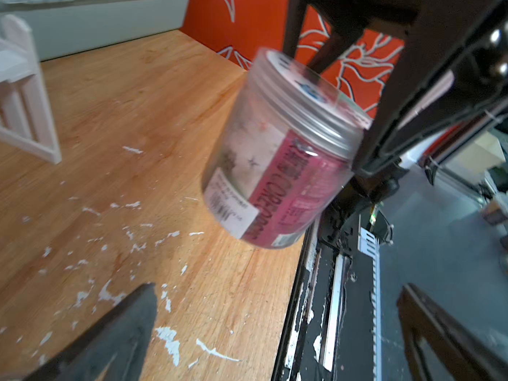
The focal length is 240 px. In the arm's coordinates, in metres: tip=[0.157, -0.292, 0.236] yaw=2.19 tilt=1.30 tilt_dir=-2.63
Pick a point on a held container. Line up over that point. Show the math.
Held container: at (280, 150)
Going straight down, the gripper lands at: (190, 376)
Offset right in the picture ≈ -0.005 m (measured in the arm's xy plane; from this camera angle, the point appears right of the landing spot)
Offset up in the picture ≈ 0.057 m
Picture right, in the arm's axes = (cos(yaw), sin(yaw)) = (cos(2.19), sin(2.19)) = (-0.580, 0.814)
Picture up, in the arm's axes = (-sin(yaw), cos(yaw)) = (-0.814, -0.580)
Move = offset right × picture right + offset up × picture up = -0.005 × (-0.580, 0.814) + 0.057 × (-0.814, -0.580) = (-0.043, -0.037) m
Goal = tip + move = (0.157, -0.292) + (-0.043, -0.037) = (0.114, -0.329) m
Length of the move = √((-0.043)² + (-0.037)²) = 0.057 m
Lined up to begin with (within 0.02 m)? 0.057 ≥ 0.02, so no
